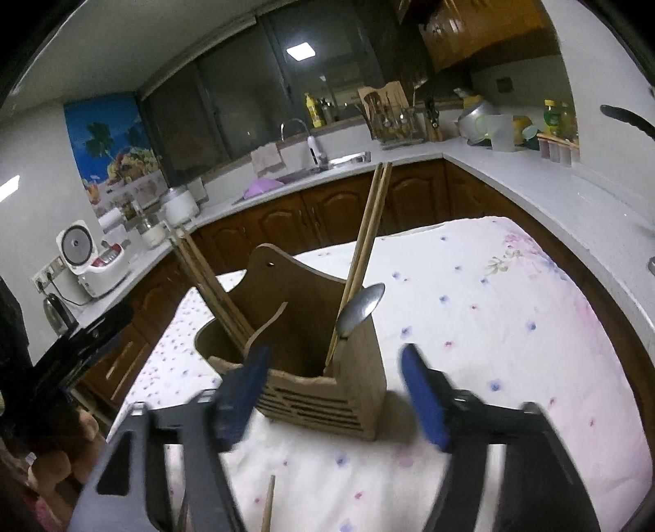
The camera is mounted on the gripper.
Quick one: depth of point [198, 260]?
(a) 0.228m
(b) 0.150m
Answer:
(a) 0.228m
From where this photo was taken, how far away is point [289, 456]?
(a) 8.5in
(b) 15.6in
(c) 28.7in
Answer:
(a) 8.5in
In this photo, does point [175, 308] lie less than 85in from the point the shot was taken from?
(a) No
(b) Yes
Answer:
(b) Yes
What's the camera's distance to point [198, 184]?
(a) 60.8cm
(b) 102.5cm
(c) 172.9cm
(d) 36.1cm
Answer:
(c) 172.9cm
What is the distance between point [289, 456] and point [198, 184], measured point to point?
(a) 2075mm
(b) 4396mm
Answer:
(a) 2075mm
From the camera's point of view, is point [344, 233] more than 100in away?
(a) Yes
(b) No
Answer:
(b) No
